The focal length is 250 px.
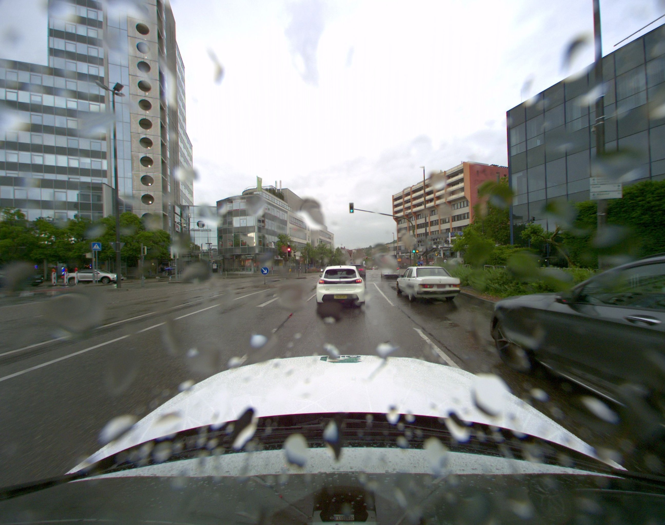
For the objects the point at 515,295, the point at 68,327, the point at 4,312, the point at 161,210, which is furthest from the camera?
the point at 161,210

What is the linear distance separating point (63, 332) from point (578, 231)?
1785 centimetres

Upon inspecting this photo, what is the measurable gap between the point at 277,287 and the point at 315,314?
914cm

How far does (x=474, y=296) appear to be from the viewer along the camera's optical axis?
968cm

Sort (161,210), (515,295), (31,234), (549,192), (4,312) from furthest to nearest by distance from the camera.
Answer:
(161,210) → (31,234) → (4,312) → (549,192) → (515,295)

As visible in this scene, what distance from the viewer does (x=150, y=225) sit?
136 ft

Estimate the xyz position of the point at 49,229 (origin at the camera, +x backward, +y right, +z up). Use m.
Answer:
(-35.93, -41.52, 4.50)

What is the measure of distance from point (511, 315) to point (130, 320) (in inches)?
346

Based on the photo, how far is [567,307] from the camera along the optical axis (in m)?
2.70

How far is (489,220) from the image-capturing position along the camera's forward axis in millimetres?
40061

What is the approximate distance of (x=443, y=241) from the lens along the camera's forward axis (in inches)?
3013

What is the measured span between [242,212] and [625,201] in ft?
176

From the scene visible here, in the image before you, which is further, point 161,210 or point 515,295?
point 161,210

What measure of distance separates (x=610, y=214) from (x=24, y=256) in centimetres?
6543

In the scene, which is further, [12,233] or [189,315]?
[12,233]

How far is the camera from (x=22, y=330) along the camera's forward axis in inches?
236

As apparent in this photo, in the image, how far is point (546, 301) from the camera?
2.87 meters

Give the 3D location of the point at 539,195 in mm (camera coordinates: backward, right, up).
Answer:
(-7916, 6444, 2040)

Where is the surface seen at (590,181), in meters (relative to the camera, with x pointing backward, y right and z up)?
(-7.16, 7.29, 2.27)

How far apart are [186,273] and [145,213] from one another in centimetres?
1631

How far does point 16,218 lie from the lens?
35866mm

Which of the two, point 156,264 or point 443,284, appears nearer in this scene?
point 443,284

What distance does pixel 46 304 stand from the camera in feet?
33.0
